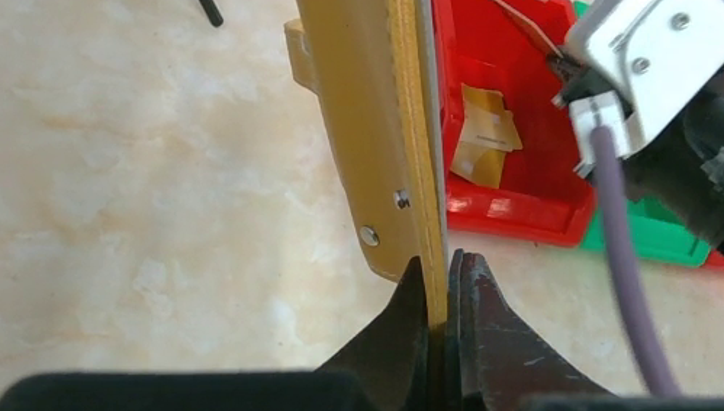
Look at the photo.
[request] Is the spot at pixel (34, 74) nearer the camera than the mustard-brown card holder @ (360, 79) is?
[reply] No.
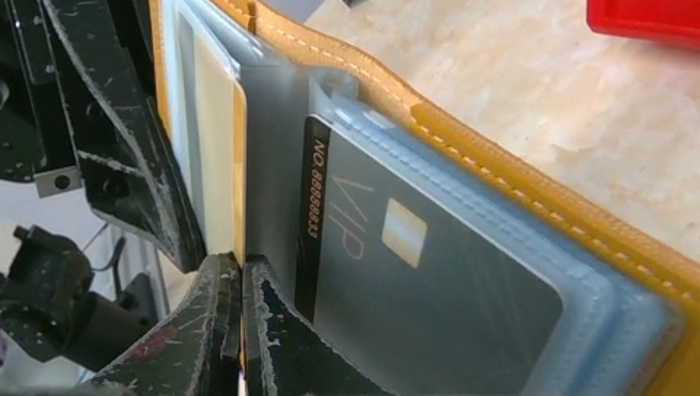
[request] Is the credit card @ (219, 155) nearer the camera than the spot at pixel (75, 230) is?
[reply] Yes.
